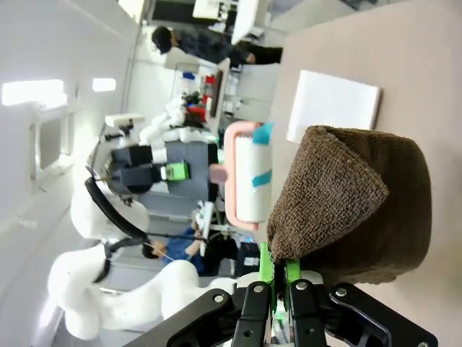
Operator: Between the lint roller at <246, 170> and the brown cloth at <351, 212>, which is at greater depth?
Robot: the lint roller
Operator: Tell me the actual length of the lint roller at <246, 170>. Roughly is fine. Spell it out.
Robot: one hundred twenty-nine millimetres
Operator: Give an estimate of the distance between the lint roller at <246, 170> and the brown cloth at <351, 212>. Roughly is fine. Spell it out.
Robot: one hundred ninety-seven millimetres
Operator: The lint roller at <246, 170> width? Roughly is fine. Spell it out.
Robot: seventy-seven millimetres
